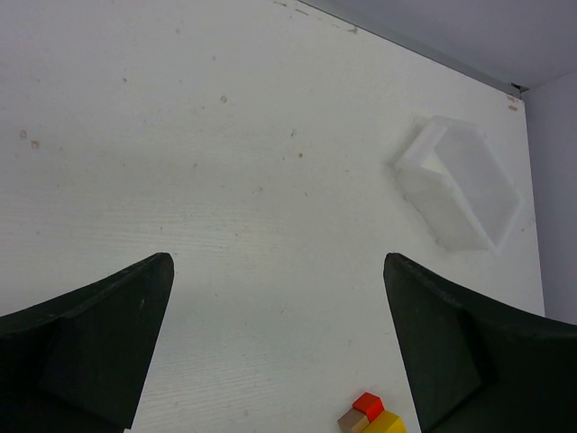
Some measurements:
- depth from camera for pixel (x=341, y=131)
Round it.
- Pixel (x=341, y=131) has a depth from the camera of 18 inches.
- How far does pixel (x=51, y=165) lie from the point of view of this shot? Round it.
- The distance between the lens and pixel (x=51, y=165) is 12 inches.
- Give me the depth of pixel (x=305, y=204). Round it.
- In this image, the depth of pixel (x=305, y=204) is roughly 16 inches.
